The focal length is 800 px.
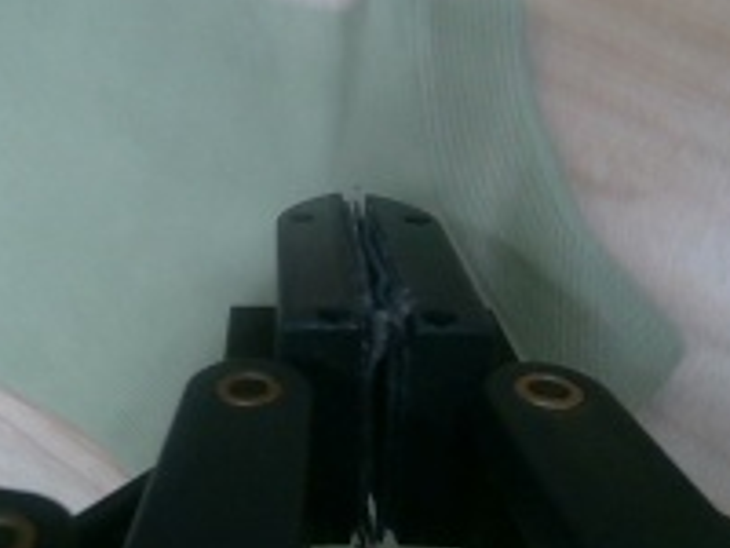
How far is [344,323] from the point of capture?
7.8cm

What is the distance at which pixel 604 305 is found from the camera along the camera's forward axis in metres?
0.108

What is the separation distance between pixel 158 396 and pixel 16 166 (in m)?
0.053

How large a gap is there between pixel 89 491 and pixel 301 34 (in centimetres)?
8.0

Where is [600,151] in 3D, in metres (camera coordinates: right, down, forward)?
(0.037, -0.020, 0.131)

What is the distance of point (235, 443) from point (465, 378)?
0.025m

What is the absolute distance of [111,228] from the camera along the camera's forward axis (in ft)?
0.413

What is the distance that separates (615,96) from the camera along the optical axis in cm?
13.3

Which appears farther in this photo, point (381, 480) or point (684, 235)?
point (684, 235)

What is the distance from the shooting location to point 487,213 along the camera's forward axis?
111 millimetres

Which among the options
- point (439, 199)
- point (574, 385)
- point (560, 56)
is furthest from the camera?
point (560, 56)

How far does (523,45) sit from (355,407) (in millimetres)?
78

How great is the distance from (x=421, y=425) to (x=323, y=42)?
7.3 cm

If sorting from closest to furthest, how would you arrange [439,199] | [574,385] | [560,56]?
[574,385] < [439,199] < [560,56]

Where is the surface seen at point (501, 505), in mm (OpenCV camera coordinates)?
(12, 21, 75)

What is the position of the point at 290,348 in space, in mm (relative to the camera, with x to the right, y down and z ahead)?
(-7, 7, 78)

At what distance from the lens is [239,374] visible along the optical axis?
0.243 ft

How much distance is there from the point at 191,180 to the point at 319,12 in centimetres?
3.9

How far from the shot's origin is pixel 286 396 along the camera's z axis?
0.235 feet

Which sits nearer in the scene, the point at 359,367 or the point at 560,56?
the point at 359,367

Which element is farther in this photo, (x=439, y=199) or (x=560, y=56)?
(x=560, y=56)

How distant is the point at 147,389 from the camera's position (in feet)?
0.350

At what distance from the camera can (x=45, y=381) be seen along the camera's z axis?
0.400 ft
